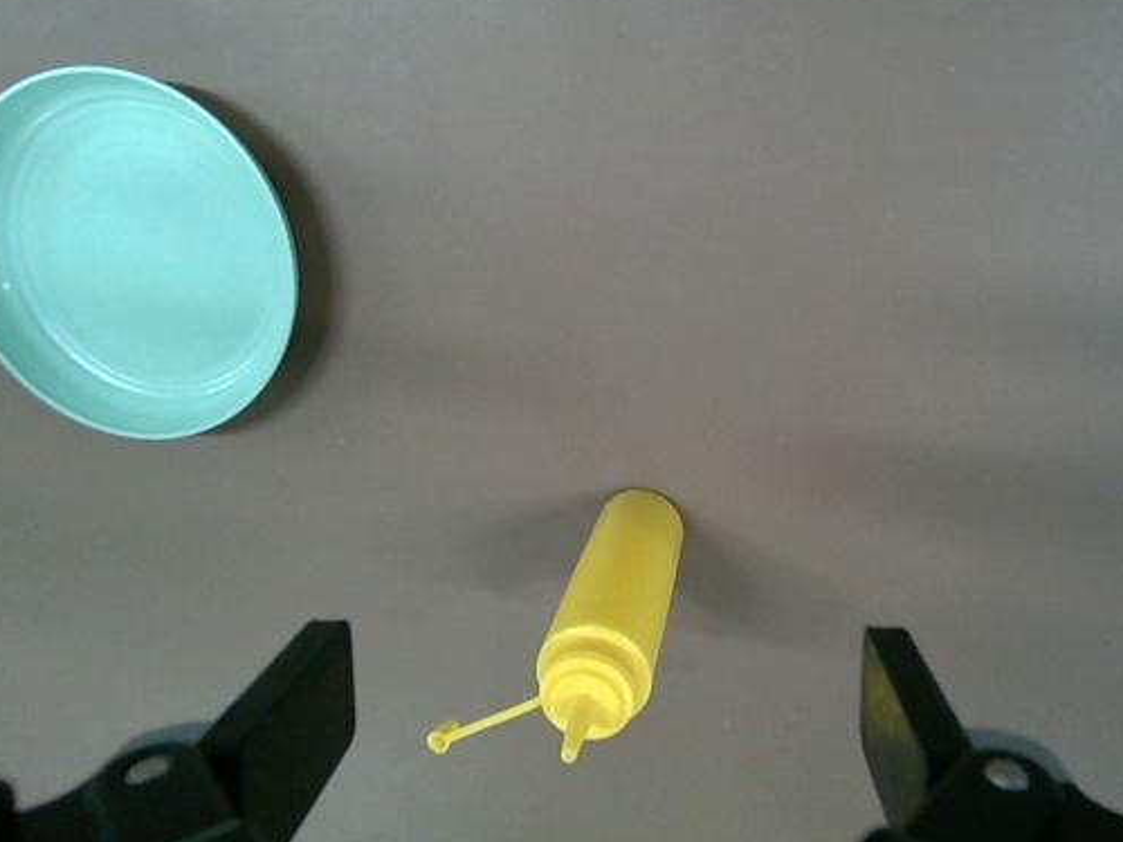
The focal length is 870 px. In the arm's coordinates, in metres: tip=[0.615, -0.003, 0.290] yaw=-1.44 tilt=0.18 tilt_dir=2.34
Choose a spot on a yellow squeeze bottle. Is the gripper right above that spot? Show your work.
Yellow squeeze bottle: at (605, 638)
Going straight down, the gripper lands at: (727, 321)
Offset right in the image ≈ -0.040 m
Offset up in the image ≈ -0.103 m
Image right, in the arm's axes = (cos(yaw), sin(yaw)) = (cos(-1.44), sin(-1.44)) = (0.130, -0.991)
Image up, in the arm's axes = (-sin(yaw), cos(yaw)) = (0.991, 0.130)
Move = offset right × image right + offset up × image up = -0.040 × (0.130, -0.991) + (-0.103) × (0.991, 0.130) = (-0.107, 0.026) m
New position = tip + move = (0.615, -0.003) + (-0.107, 0.026) = (0.508, 0.023) m
Length of the move = √((-0.107)² + 0.026²) = 0.110 m
Lined up (within 0.02 m)? 0.110 ≥ 0.02, so no
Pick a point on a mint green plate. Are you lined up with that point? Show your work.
Mint green plate: at (124, 270)
Going straight down, the gripper lands at: (727, 321)
Offset right in the image ≈ -0.334 m
Offset up in the image ≈ 0.025 m
Image right, in the arm's axes = (cos(yaw), sin(yaw)) = (cos(-1.44), sin(-1.44)) = (0.130, -0.991)
Image up, in the arm's axes = (-sin(yaw), cos(yaw)) = (0.991, 0.130)
Move = offset right × image right + offset up × image up = -0.334 × (0.130, -0.991) + 0.025 × (0.991, 0.130) = (-0.019, 0.334) m
New position = tip + move = (0.615, -0.003) + (-0.019, 0.334) = (0.596, 0.331) m
Length of the move = √((-0.019)² + 0.334²) = 0.335 m
Lined up (within 0.02 m)? 0.335 ≥ 0.02, so no
